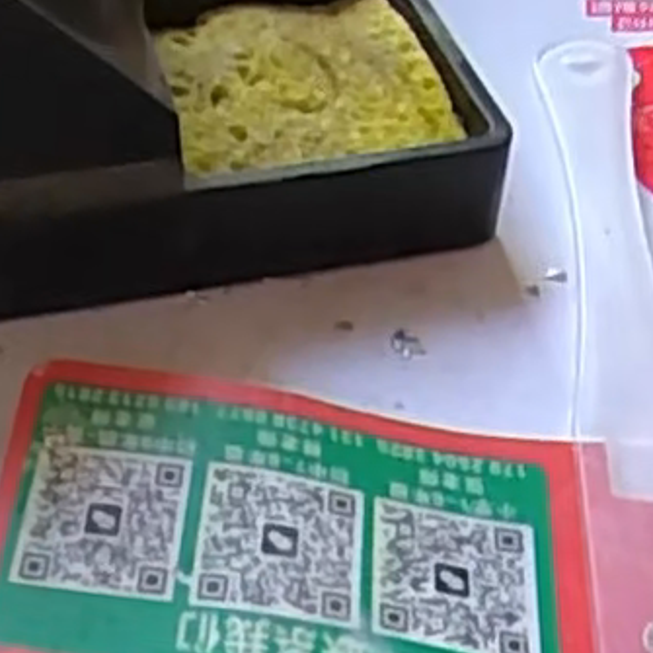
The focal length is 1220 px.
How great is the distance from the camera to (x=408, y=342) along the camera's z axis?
8.72 inches

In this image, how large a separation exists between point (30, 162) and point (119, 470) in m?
0.054

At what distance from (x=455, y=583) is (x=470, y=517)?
0.042 ft

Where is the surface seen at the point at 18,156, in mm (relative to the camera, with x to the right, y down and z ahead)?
(-51, -28, 198)

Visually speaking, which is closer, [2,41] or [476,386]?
[2,41]

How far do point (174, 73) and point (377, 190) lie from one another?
51mm

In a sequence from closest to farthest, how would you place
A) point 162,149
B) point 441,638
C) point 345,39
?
1. point 441,638
2. point 162,149
3. point 345,39

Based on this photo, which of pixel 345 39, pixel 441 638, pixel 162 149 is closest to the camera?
pixel 441 638

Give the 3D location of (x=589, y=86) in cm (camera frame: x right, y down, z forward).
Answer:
(5.6, -5.2, 27.1)

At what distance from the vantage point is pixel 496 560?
0.190 m

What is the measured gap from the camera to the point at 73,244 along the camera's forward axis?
8.19 inches

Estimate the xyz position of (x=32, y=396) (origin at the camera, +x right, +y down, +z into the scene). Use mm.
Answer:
(-47, 11, 193)

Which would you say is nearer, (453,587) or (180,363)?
(453,587)

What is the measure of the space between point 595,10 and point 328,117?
93 mm

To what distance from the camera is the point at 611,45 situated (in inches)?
11.17

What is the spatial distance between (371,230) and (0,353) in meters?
0.072

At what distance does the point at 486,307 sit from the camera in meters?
0.231

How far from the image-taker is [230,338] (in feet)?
0.718

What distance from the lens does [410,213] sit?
229 millimetres

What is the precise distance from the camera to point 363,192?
0.724ft

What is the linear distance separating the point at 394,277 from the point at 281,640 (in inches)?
3.27

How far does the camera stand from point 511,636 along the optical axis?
0.598 ft
